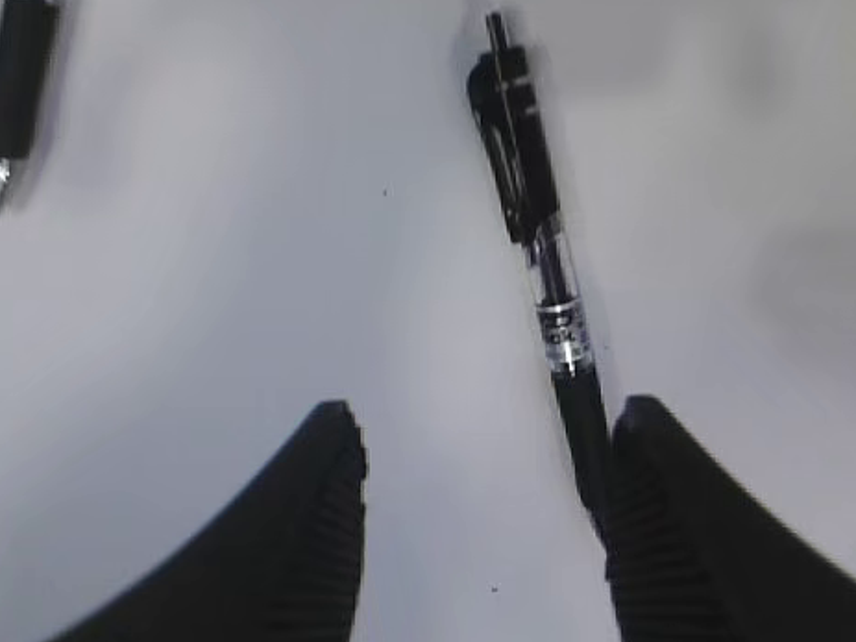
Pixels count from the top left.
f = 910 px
1. Is the gap between the fingertips and the black pen located at (500, 86) smaller than 9 cm? (yes/no)
No.
